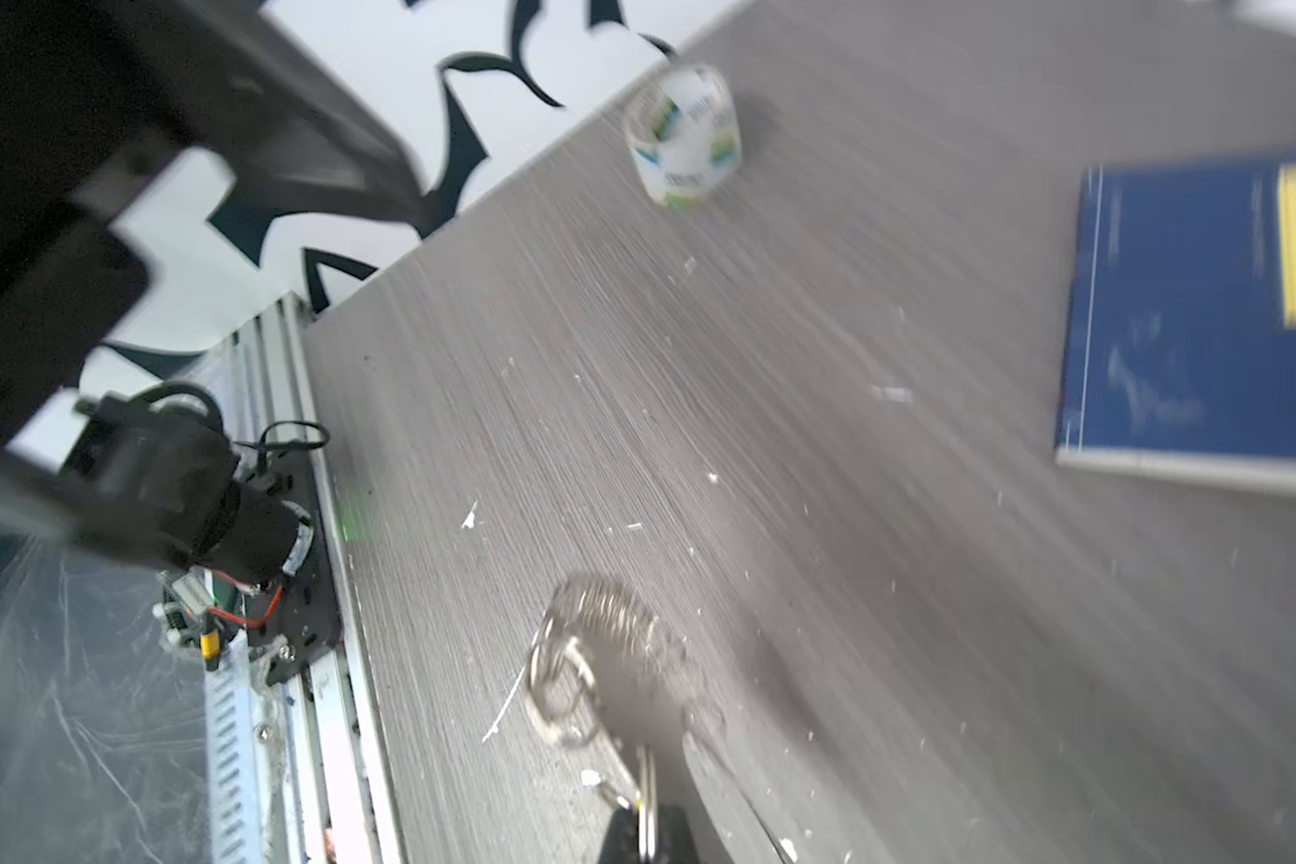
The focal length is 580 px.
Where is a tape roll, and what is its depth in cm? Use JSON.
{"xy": [693, 160], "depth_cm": 45.4}
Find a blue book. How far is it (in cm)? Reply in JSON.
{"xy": [1251, 363], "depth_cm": 27.8}
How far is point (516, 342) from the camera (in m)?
0.48
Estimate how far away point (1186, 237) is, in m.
0.32
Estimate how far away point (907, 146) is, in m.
0.43
